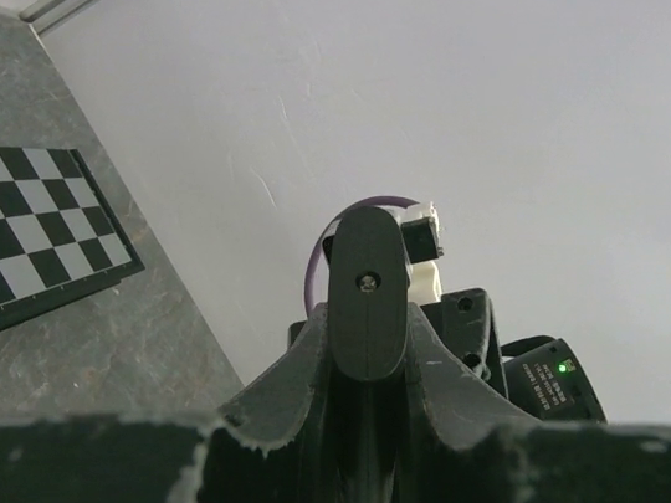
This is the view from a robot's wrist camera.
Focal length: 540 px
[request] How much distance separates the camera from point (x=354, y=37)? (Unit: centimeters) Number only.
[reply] 73.5
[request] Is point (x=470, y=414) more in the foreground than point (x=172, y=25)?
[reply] yep
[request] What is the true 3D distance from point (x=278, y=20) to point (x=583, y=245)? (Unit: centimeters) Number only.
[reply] 53.1
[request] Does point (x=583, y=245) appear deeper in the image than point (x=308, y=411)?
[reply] yep
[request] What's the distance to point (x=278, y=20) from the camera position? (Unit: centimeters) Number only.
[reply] 74.5
